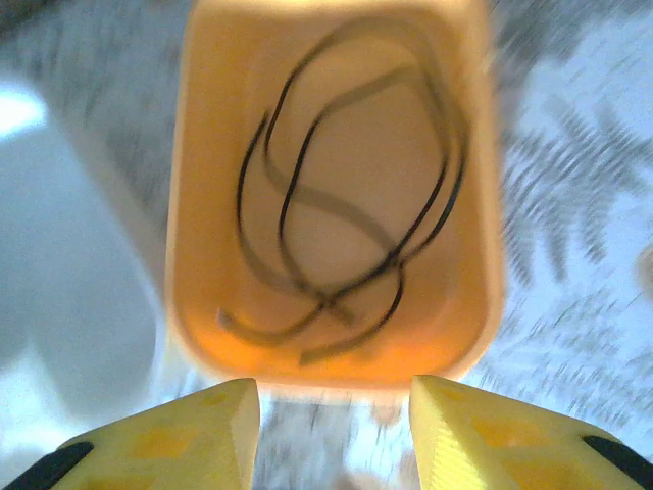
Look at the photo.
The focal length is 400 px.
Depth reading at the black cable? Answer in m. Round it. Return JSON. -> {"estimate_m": 0.24}
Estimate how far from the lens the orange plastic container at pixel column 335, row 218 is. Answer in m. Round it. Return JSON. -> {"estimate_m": 0.25}
